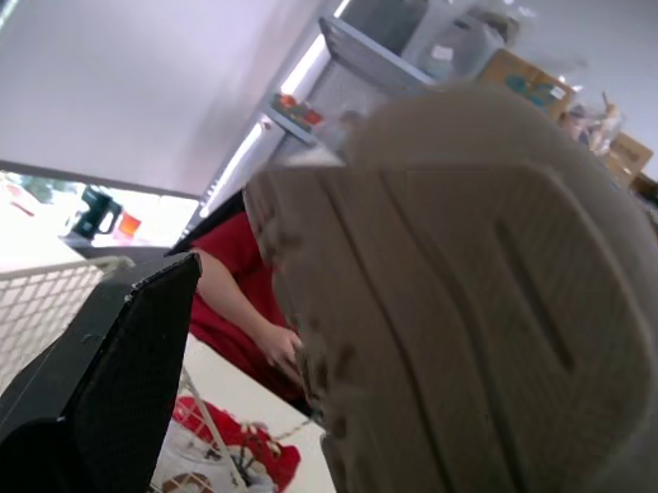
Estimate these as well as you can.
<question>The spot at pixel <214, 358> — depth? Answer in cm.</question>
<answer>79cm or so.</answer>
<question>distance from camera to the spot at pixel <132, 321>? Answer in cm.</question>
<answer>It's 7cm away.</answer>
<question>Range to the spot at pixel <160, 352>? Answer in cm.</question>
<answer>8cm, roughly.</answer>
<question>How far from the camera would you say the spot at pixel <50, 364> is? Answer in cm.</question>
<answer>I'd say 7cm.</answer>
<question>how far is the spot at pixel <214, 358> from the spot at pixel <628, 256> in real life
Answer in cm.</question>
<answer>I get 76cm.</answer>
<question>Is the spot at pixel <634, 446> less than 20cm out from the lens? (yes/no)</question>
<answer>yes</answer>
